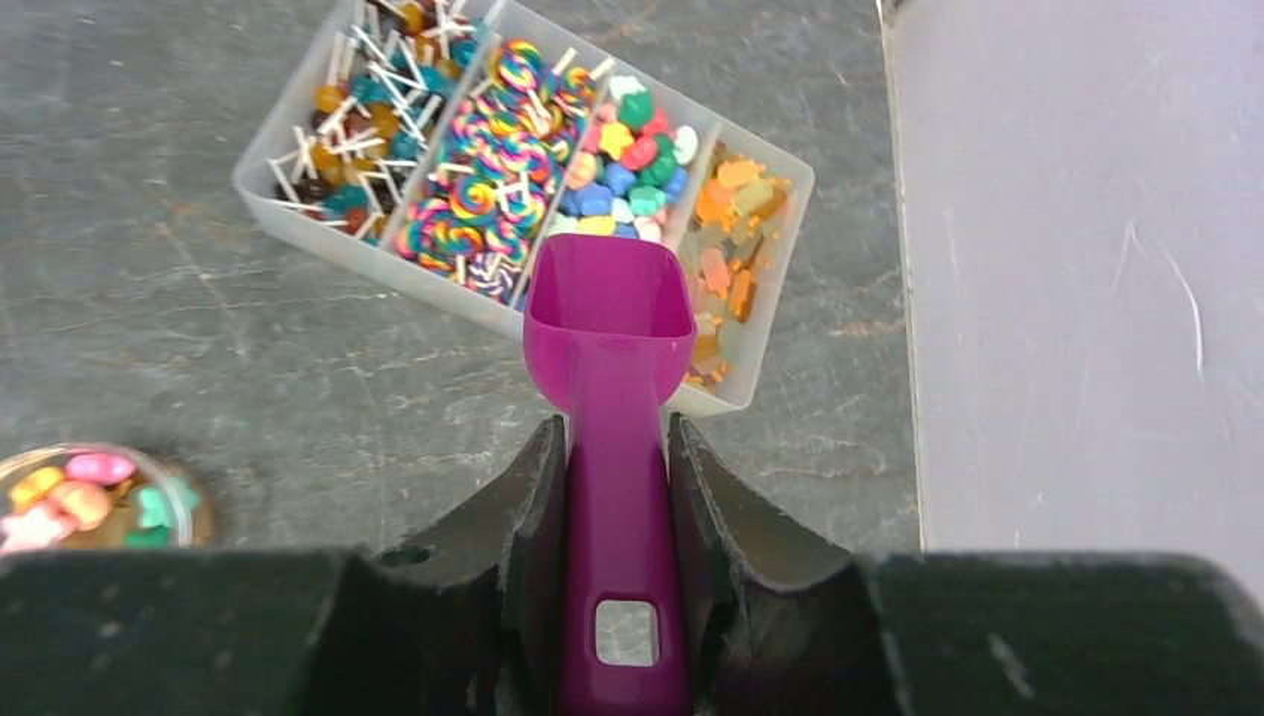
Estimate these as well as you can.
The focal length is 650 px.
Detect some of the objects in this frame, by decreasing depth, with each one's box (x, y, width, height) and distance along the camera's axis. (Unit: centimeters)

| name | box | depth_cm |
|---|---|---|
| clear divided candy tray | [233, 0, 581, 418] | 42.7 |
| colorful candy | [677, 143, 113, 249] | 42.3 |
| orange gummy candy | [715, 158, 48, 31] | 41.5 |
| colorful candy | [559, 76, 139, 167] | 39.6 |
| rainbow swirl lollipop | [554, 67, 42, 46] | 39.4 |
| rainbow swirl lollipop | [487, 39, 66, 64] | 37.9 |
| rainbow swirl lollipop | [525, 137, 35, 49] | 37.4 |
| rainbow swirl lollipop | [498, 131, 36, 47] | 36.7 |
| rainbow swirl lollipop | [484, 218, 42, 45] | 36.5 |
| colorful candy | [395, 39, 218, 267] | 36.1 |
| rainbow swirl lollipop | [449, 176, 49, 51] | 36.0 |
| rainbow swirl lollipop | [432, 221, 51, 37] | 35.6 |
| colorful candy | [268, 0, 218, 243] | 35.4 |
| rainbow swirl lollipop | [395, 221, 27, 39] | 34.8 |
| white plastic bin | [233, 0, 581, 418] | 31.5 |
| clear bowl | [0, 443, 216, 106] | 29.3 |

